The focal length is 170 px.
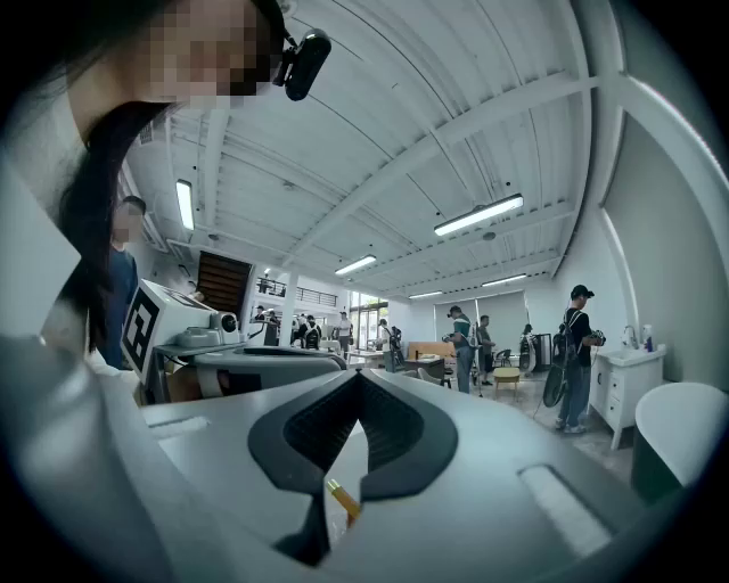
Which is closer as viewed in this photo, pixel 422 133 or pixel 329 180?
pixel 422 133

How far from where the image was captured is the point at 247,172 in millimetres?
1668

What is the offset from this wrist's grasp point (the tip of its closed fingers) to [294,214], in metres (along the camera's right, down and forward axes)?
(-1.093, -1.228, 2.428)

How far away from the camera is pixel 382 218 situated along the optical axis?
2.579 metres

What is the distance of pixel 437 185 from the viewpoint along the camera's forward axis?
1858 millimetres

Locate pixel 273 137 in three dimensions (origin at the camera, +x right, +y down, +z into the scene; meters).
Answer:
(-0.900, -1.524, 1.288)

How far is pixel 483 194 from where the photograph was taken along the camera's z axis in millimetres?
1855

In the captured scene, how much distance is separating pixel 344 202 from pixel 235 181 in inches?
60.59

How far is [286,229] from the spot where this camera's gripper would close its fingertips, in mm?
3322

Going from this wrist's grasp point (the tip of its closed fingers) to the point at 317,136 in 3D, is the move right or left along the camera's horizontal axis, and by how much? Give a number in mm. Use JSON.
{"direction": "left", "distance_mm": 444}

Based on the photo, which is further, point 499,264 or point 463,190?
point 499,264

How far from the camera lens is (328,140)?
4.577ft

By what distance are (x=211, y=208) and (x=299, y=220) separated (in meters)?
1.527

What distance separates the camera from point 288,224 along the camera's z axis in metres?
2.777

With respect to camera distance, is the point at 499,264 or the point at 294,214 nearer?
the point at 294,214

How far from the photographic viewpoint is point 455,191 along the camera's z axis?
1914 mm

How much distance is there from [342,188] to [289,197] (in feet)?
2.557

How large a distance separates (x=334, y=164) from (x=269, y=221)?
1.645m

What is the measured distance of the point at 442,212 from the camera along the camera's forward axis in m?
2.319

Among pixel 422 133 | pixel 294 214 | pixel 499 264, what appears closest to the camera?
pixel 422 133

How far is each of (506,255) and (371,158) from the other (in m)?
3.678

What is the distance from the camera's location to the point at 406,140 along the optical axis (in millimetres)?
1366

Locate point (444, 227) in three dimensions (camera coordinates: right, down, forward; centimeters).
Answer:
(109.2, -81.0, 210.2)

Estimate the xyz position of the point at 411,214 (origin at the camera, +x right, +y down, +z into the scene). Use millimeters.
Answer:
(743, -1116, 2455)

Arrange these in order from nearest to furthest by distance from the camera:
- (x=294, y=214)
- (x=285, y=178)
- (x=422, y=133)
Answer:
(x=422, y=133), (x=285, y=178), (x=294, y=214)

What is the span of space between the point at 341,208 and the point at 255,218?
1570 millimetres
